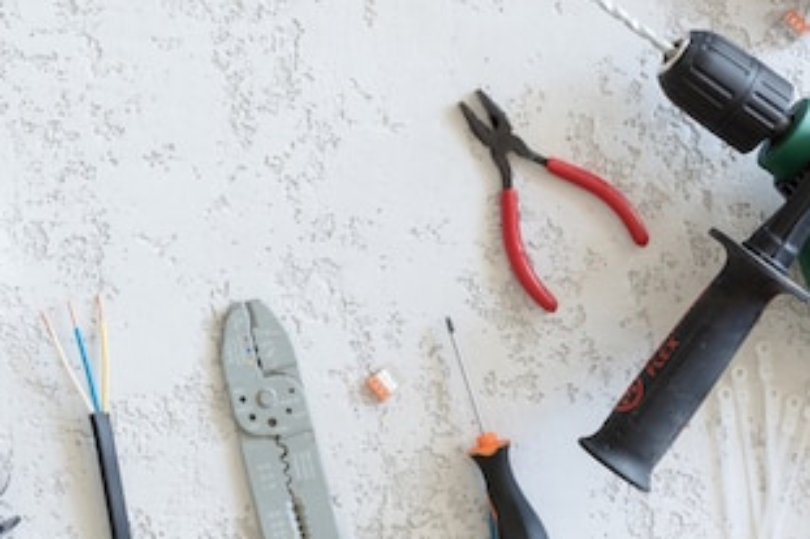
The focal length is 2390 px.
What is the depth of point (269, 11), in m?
1.15
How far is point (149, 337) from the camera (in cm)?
113.7
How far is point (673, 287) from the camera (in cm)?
114.1
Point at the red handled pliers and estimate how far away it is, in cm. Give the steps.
Pixel: (511, 199)
Edges: (477, 89), (558, 305)
Span in pixels = sqrt((558 - 477)^2 + (305 - 89)^2) = 231 px
Physical span ≈ 11.0 cm
Depth = focal length * physical span / span in pixels = 2390 * 11.0 / 231 = 113.8 cm
